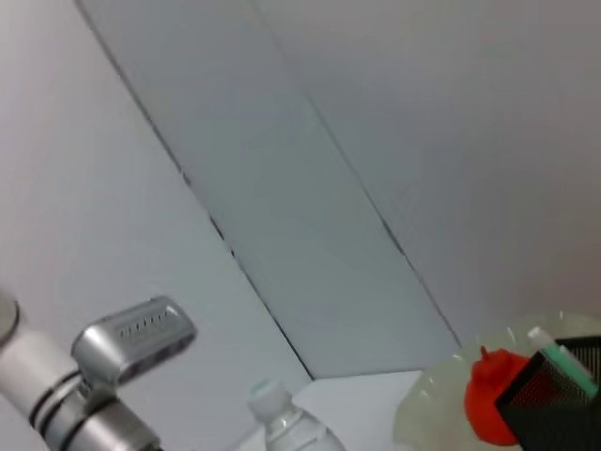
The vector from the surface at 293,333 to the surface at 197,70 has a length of 477 millimetres.
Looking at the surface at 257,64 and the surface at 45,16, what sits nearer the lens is the surface at 257,64.
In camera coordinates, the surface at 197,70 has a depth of 841 millimetres.
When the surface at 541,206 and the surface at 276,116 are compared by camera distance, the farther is the surface at 276,116.
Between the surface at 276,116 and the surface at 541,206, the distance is 364 millimetres.
